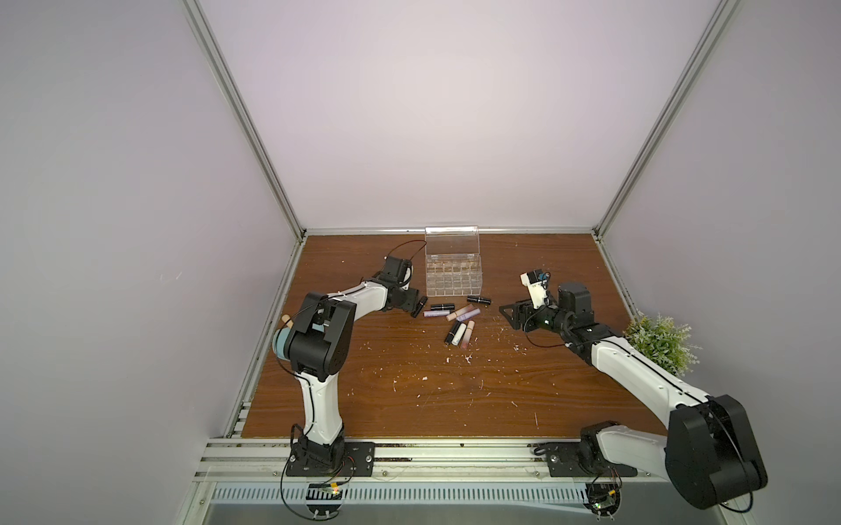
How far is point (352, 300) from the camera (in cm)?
59.2
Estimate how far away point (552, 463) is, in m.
0.739
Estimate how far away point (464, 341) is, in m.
0.935
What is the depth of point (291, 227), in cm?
122.7
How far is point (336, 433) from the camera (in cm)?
65.7
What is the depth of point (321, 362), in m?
0.524
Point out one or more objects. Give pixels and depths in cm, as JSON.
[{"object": "black lipstick", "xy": [455, 324], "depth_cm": 97.1}, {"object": "lilac lip tube", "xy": [473, 313], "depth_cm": 99.4}, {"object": "clear acrylic lipstick organizer", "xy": [453, 261], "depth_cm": 109.3}, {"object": "white lip balm tube", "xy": [460, 330], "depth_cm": 95.4}, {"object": "peach lip gloss tube", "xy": [451, 316], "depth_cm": 98.5}, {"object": "aluminium front rail", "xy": [398, 460], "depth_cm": 76.0}]
